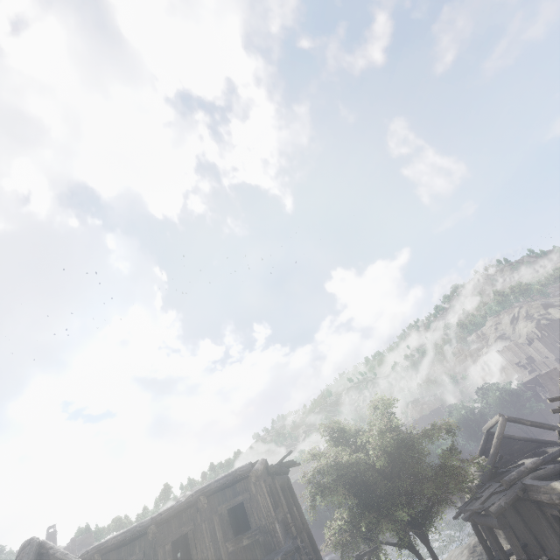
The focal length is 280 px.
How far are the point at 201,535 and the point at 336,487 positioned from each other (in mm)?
13122

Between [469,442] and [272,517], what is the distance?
62856 millimetres

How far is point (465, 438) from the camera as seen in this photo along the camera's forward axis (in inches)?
2197

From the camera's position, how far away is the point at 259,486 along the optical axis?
1119 centimetres

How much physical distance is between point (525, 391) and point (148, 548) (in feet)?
253

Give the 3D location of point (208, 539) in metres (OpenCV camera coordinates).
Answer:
(-2.69, 9.79, 10.56)

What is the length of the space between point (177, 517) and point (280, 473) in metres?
5.70

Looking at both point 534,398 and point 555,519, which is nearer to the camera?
point 555,519

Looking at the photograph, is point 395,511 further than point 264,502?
Yes

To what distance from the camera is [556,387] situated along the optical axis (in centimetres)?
5534

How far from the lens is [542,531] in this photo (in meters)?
15.0

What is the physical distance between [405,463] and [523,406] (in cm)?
5621

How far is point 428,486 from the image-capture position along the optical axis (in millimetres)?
20078

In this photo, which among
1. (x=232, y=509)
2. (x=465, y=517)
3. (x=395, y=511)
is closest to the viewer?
(x=232, y=509)

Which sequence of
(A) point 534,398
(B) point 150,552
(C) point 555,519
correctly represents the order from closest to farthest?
(B) point 150,552 < (C) point 555,519 < (A) point 534,398

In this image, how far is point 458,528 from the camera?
3794 cm

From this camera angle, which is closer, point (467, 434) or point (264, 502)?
point (264, 502)

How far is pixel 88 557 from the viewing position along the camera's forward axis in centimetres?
1084

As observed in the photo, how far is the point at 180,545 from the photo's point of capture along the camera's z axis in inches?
483

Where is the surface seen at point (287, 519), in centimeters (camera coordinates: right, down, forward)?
(32, 1036, 1212)

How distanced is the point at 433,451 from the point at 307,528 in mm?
53217

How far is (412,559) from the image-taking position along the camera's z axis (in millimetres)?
37312

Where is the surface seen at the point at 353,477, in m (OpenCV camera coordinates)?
(5.19, 13.85, 19.66)
